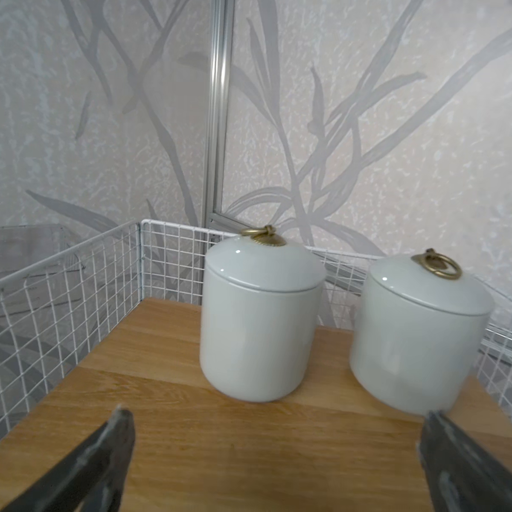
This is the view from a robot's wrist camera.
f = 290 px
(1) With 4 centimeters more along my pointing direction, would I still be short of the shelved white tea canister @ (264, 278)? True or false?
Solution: true
